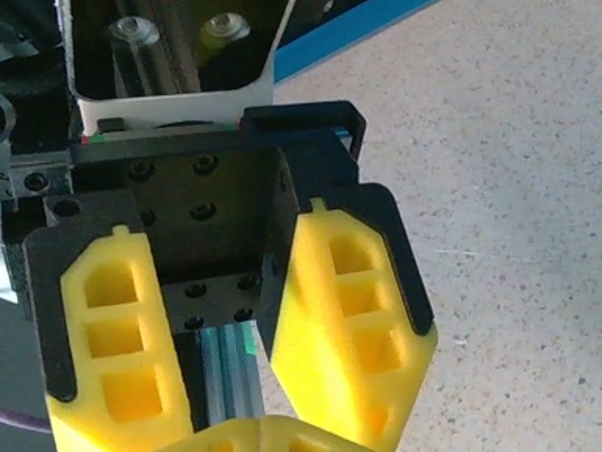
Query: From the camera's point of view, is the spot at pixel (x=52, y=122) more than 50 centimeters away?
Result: nope
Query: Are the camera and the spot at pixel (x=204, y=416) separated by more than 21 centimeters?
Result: yep
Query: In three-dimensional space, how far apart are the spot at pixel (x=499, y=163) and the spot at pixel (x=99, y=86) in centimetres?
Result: Straight line: 37.3 centimeters.
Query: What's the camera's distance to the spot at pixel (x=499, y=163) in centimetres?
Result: Its depth is about 45.8 centimeters.
